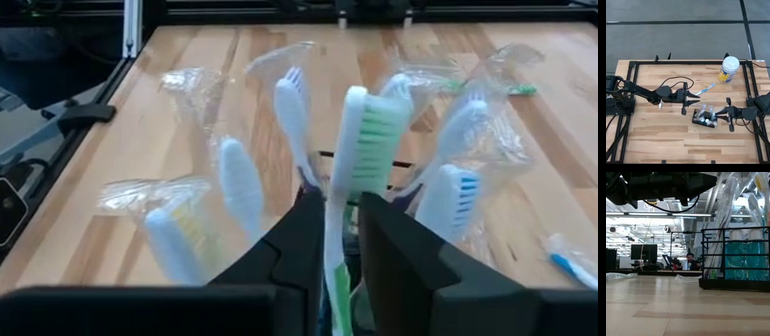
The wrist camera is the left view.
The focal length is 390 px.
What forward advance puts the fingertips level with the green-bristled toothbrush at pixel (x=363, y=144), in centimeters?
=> 1.2
